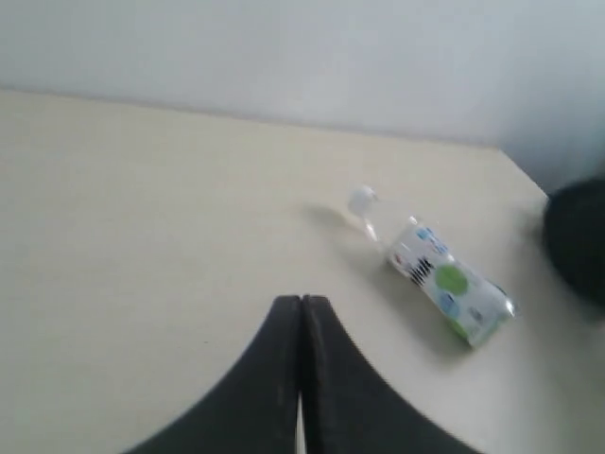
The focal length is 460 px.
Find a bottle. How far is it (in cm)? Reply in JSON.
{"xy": [475, 306], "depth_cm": 52.5}
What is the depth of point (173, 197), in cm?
53.0
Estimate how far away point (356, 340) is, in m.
0.479
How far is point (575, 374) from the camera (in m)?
0.577
